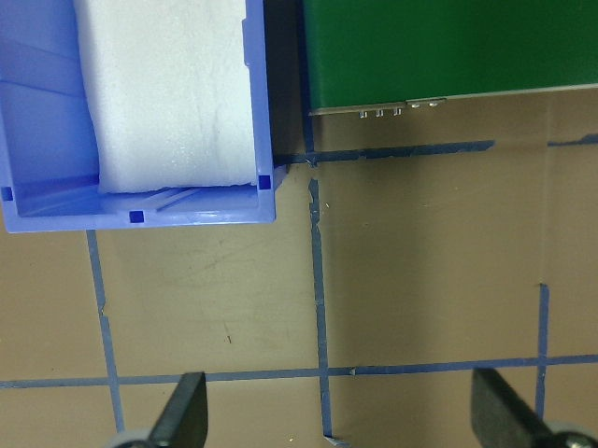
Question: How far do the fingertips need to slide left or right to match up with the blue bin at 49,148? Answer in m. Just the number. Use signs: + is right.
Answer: -0.221

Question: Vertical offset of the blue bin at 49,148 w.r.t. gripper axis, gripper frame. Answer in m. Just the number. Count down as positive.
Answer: -0.098

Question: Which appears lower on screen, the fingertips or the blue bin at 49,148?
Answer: the fingertips

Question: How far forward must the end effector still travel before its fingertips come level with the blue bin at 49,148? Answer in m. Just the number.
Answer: 0.205

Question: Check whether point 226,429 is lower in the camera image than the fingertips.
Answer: yes

